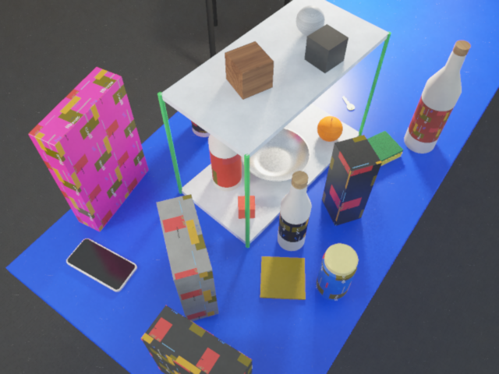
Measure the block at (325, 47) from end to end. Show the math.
Physical size ≈ 7.2 cm
Edges: (314, 66), (336, 31)
Size in the image = √((336 − 314)² + (66 − 31)²) = 41 px
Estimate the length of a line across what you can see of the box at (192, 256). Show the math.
Physical size ≈ 6.4 cm
Edges: (170, 262), (207, 253)
Size in the image = √((207 − 170)² + (262 − 253)²) = 38 px
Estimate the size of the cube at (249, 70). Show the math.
Physical size ≈ 8.6 cm
Edges: (240, 46), (259, 93)
Size in the image = √((259 − 240)² + (93 − 46)²) = 51 px
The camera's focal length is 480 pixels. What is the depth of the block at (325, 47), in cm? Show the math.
Distance from the camera = focal length × physical size / size in the image = 480 × 7.2 / 41 = 84.3 cm
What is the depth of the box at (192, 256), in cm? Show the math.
Distance from the camera = focal length × physical size / size in the image = 480 × 6.4 / 38 = 80.8 cm
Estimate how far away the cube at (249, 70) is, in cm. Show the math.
Distance from the camera = focal length × physical size / size in the image = 480 × 8.6 / 51 = 80.9 cm
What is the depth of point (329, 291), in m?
0.928
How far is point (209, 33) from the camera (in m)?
2.145
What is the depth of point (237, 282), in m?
0.990
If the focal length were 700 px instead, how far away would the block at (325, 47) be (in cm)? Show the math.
Distance from the camera = focal length × physical size / size in the image = 700 × 7.2 / 41 = 122.9 cm
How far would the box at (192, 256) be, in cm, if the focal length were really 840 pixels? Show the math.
Distance from the camera = focal length × physical size / size in the image = 840 × 6.4 / 38 = 141.5 cm
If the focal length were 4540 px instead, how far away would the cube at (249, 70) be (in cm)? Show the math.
Distance from the camera = focal length × physical size / size in the image = 4540 × 8.6 / 51 = 765.6 cm
